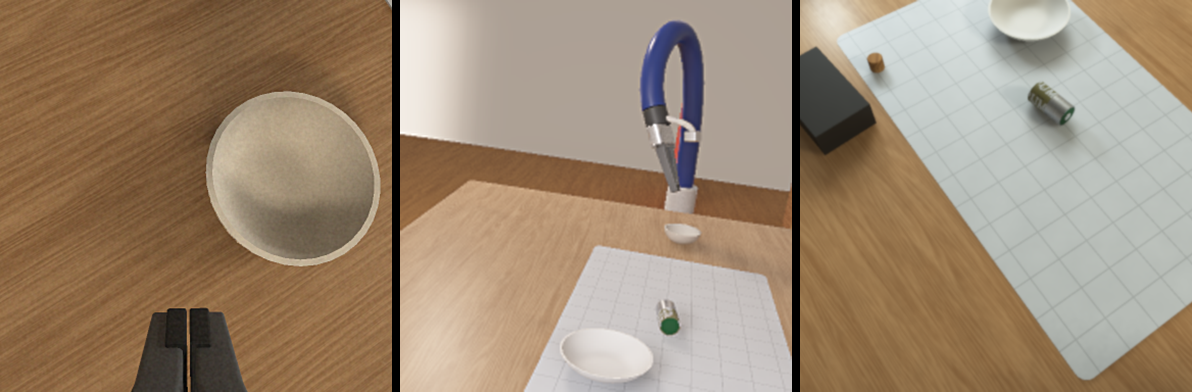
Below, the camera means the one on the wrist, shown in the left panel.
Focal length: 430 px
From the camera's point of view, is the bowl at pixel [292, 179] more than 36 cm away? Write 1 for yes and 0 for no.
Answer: 0
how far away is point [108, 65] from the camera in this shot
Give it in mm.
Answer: roughly 232 mm
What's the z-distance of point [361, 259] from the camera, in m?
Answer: roughly 0.230 m
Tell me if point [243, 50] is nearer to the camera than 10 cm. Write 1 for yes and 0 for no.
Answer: 0
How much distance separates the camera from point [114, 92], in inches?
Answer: roughly 9.0 in
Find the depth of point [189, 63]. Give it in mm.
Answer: roughly 239 mm
